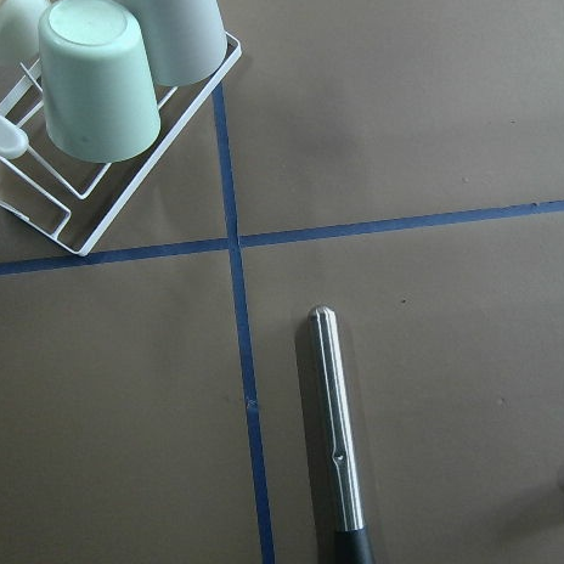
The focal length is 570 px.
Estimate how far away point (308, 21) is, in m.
0.507
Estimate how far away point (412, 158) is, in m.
0.495
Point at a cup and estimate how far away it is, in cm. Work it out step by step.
Location: (102, 119)
Opposite edges: (43, 84), (150, 72)
Size in pixels = sqrt((150 - 43)^2 + (84 - 72)^2) = 108 px
True size: about 6.5 cm
Depth = focal length * true size / size in pixels = 570 * 6.5 / 108 = 34.3 cm
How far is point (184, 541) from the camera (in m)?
0.436
